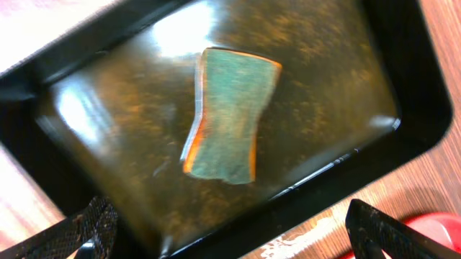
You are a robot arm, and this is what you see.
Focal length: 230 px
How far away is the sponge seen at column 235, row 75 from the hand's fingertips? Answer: around 11.8 centimetres
